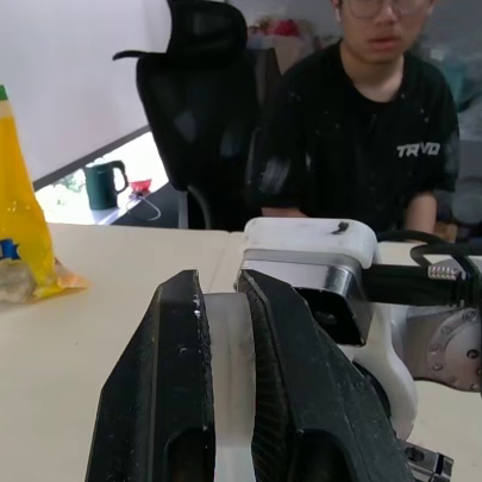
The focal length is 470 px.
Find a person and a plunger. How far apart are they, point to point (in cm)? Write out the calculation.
Person: pixel (374, 95), depth ~ 93.2 cm
Plunger: pixel (231, 429), depth ~ 8.1 cm
Difference in the image plane ~ 52.0 cm
Depth difference = 93.2 - 8.1 = 85.1 cm
Straight-line distance = sqrt(difference in the image plane**2 + depth difference**2) = sqrt(52.0**2 + 85.1**2) = 99.7 cm
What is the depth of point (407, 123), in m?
0.952
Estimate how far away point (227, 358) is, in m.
0.081
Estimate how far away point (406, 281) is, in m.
0.148
